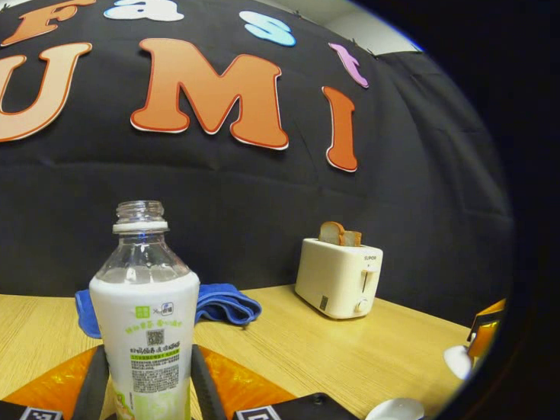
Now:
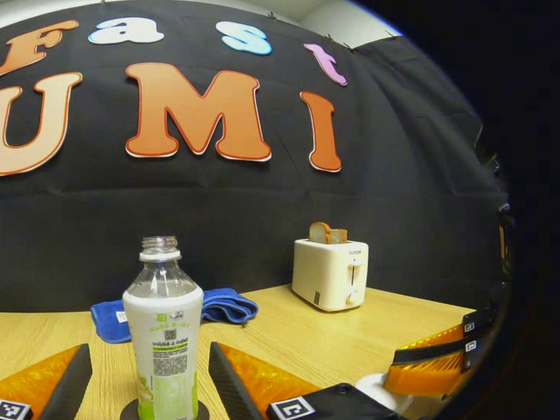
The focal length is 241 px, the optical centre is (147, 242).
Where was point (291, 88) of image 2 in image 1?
[313, 81]
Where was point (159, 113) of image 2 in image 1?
[171, 87]
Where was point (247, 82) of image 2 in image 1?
[268, 69]
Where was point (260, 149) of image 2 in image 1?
[277, 136]
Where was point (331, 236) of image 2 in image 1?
[344, 238]
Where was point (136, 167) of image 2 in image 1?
[139, 141]
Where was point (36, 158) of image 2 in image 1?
[31, 126]
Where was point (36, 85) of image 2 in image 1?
[42, 54]
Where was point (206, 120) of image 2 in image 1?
[221, 99]
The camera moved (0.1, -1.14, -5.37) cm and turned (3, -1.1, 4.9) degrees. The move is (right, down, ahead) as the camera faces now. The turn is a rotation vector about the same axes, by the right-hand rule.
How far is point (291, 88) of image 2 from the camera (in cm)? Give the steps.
Match in image 1: (313, 81)
Lens distortion: too large to triangulate
Estimated depth ≈ 45.6 cm
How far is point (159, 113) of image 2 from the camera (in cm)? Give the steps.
Match in image 1: (171, 87)
Lens distortion: too large to triangulate
Estimated depth ≈ 44.1 cm
